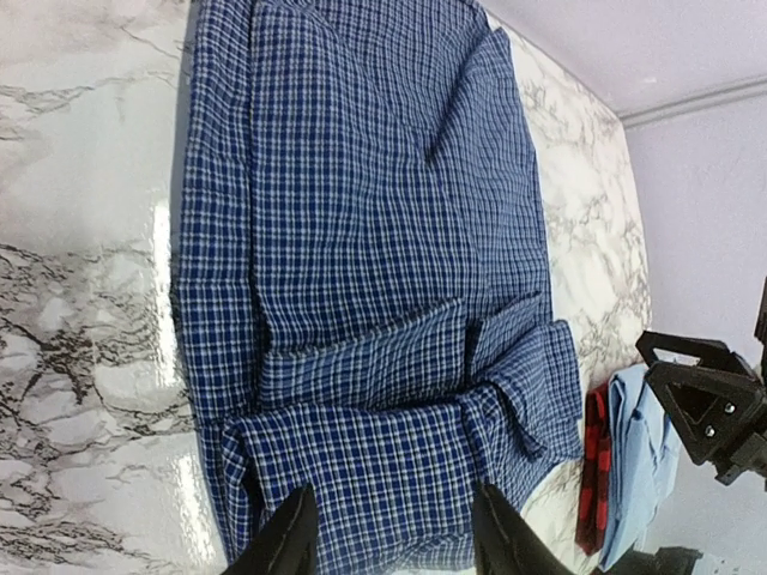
The Euclidean distance from the gripper fingertips to the cloth at (379, 358) is 3.8 inches.
